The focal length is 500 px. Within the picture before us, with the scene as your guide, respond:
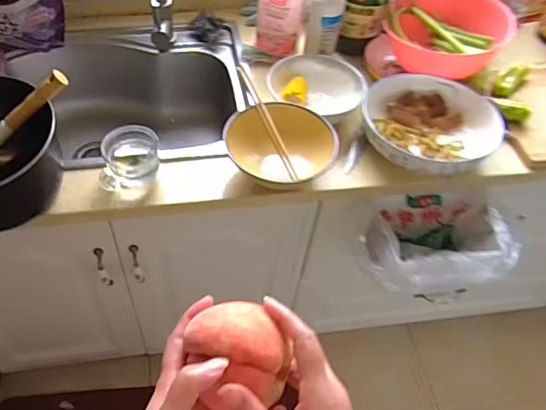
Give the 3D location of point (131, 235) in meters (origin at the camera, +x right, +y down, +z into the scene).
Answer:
(-0.267, 0.057, 0.914)

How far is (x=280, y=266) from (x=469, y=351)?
83.6 centimetres

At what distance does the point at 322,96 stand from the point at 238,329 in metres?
0.658

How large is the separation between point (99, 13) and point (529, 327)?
1.457m

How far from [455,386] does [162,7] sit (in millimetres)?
1322

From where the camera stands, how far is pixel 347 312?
1.280 meters

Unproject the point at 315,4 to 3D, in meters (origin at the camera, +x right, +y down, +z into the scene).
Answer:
(0.078, -0.373, 0.935)

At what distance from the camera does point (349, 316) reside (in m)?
1.283

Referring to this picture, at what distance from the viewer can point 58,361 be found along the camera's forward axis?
1.229 m

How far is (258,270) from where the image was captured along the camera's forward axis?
3.319 feet

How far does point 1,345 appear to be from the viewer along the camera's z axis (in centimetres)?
110.3

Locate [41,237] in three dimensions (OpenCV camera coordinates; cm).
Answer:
(-47.6, 6.7, 98.1)

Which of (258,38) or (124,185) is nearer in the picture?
(124,185)

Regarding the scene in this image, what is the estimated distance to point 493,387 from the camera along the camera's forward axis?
1.551m

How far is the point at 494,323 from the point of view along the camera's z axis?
1560 millimetres

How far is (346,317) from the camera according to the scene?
1284 millimetres

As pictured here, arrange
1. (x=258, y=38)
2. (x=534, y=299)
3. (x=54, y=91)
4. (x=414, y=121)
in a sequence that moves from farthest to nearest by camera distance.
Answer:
(x=534, y=299), (x=258, y=38), (x=414, y=121), (x=54, y=91)

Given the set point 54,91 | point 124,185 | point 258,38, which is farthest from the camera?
point 258,38

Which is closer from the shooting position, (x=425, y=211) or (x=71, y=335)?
(x=425, y=211)

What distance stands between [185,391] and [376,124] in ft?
2.191

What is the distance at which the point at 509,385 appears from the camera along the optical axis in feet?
5.088

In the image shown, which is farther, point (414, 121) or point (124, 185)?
point (414, 121)

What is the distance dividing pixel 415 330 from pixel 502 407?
1.072 feet
